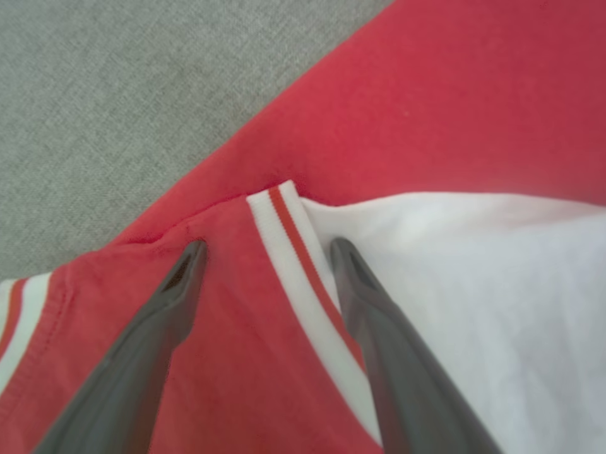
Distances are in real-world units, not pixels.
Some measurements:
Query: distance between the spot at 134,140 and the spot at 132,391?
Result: Around 8.8 cm.
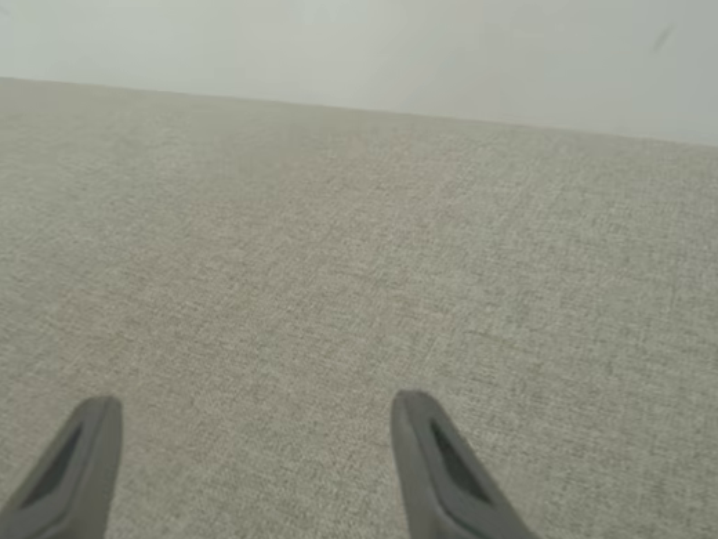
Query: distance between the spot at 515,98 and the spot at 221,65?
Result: Around 24.3 cm.
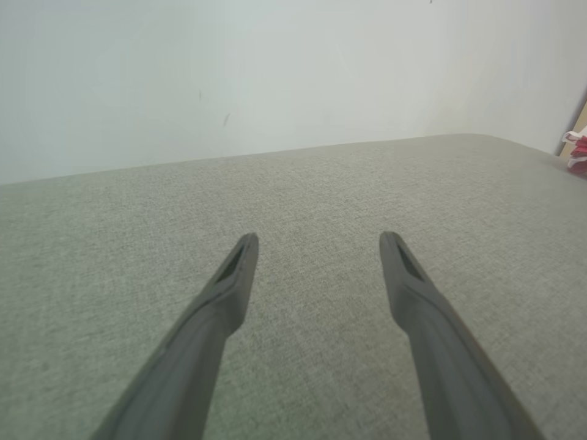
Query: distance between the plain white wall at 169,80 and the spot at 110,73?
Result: Around 6.8 cm.
